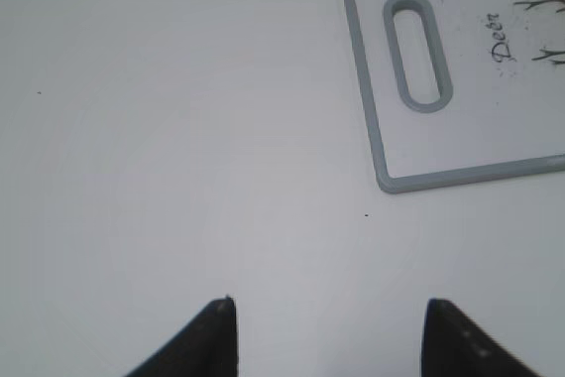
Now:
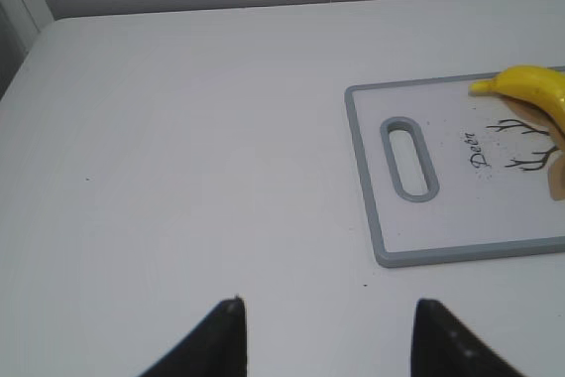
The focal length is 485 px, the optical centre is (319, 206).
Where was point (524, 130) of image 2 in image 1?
[560, 7]
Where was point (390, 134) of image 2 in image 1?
[395, 17]
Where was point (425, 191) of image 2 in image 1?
[437, 98]
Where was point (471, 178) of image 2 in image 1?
[491, 76]
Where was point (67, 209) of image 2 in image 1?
[23, 133]
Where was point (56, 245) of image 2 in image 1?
[17, 178]
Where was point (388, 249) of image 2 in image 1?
[391, 174]
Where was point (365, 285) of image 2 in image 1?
[366, 215]
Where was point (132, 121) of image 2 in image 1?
[80, 10]
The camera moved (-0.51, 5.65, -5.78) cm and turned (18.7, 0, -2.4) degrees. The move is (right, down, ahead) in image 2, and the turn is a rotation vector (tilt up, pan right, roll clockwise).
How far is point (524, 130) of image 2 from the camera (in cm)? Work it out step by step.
In image 1: (560, 7)
Lens distortion: small
With the camera's turn undone = (560, 7) rotated by (-18.7, 0, 2.4) degrees = (547, 185)
Parallax in y = 185 − 130 = 55 px
Pixels from centre = 185 − 206 = -21 px
Depth = (focal length × move down − pixels from centre × move ahead) ÷ parallax = (485 × 5.65 − (-21) × (-5.78)) ÷ 55 = (2740.25 − 121.38) ÷ 55 = 2618.87 ÷ 55 = 47.6 cm
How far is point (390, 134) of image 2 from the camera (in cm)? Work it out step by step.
In image 1: (395, 17)
Lens distortion: small
With the camera's turn undone = (395, 17) rotated by (-18.7, 0, 2.4) degrees = (394, 187)
Parallax in y = 187 − 134 = 53 px
Pixels from centre = 187 − 206 = -19 px
Depth = (focal length × move down − pixels from centre × move ahead) ÷ parallax = (485 × 5.65 − (-19) × (-5.78)) ÷ 53 = (2740.25 − 109.82) ÷ 53 = 2630.43 ÷ 53 = 49.6 cm
